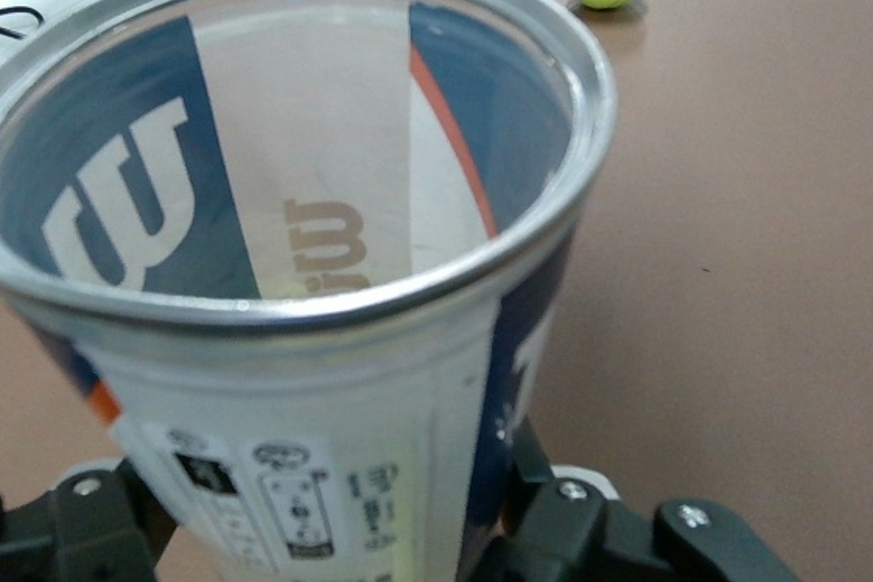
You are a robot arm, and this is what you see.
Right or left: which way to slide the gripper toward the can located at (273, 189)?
Left.
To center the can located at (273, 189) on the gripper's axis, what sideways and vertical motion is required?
Left by 2.0 cm and up by 7.0 cm.
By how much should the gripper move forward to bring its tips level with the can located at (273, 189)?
0.6 cm.
